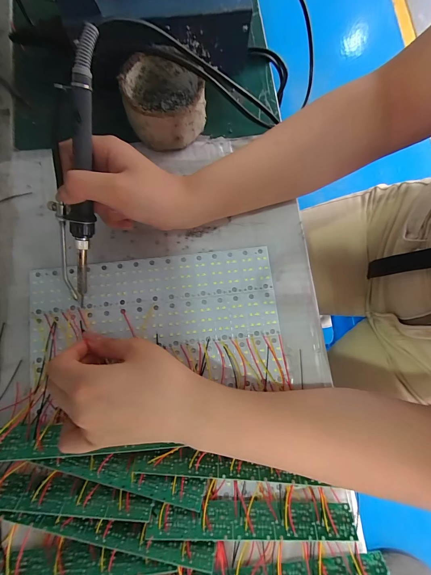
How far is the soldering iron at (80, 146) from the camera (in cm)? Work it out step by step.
Opposite edges: (85, 23), (80, 306)
True span parallel to the image plane ≈ 23.8 cm
Apparent span = √((85 − 80)² + (306 − 23)²) = 283 px
Focal length ≈ 280 px
Depth = focal length × true span / apparent span = 280 × 23.8 / 283 = 23.5 cm
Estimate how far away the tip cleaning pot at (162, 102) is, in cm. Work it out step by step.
Opposite edges: (160, 57), (160, 151)
True span parallel to the image plane ≈ 9.9 cm
Apparent span = 151 − 57 = 94 px
Depth = focal length × true span / apparent span = 280 × 9.9 / 94 = 29.5 cm
